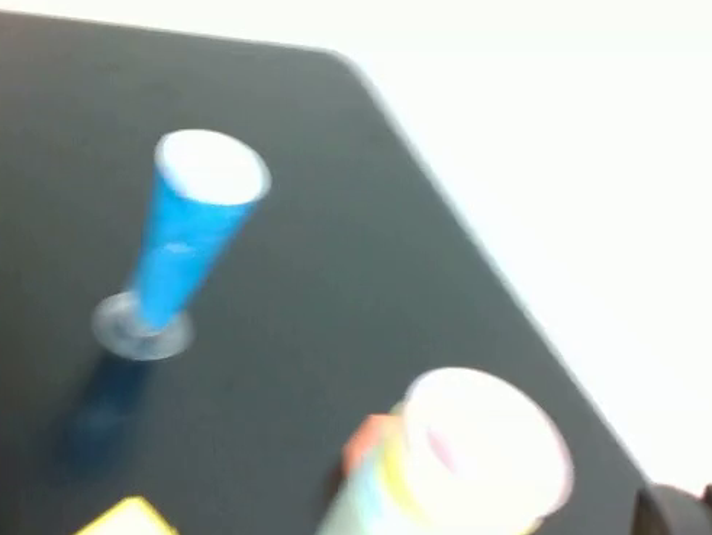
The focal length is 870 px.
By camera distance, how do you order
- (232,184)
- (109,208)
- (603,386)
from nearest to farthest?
(232,184), (109,208), (603,386)

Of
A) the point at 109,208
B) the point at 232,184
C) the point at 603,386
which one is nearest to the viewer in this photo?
the point at 232,184

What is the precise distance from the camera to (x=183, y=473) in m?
0.429

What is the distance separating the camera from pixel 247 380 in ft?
1.610

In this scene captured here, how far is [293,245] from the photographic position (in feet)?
1.945

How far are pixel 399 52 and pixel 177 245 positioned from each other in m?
0.440

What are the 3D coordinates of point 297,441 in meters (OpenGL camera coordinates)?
(-0.032, -0.095, -0.475)

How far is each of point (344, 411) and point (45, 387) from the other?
0.547 ft

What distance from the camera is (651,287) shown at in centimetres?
63.0

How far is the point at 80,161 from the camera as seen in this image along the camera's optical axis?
561mm

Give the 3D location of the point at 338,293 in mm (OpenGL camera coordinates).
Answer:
(-11, -17, -578)

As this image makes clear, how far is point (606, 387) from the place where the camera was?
2.173 feet

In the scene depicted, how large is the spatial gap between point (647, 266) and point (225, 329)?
1.015ft

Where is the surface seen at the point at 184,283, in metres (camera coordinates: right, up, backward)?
(-0.090, -0.008, -0.460)

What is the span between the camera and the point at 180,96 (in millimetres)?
662

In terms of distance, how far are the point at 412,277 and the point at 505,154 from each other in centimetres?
15.8

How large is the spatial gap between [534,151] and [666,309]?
163 mm

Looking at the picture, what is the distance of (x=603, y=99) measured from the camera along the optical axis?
0.665 metres

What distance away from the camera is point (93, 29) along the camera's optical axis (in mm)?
677

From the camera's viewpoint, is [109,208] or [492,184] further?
[492,184]

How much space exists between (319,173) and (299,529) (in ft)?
1.029

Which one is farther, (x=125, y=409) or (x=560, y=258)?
(x=560, y=258)

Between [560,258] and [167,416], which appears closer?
[167,416]
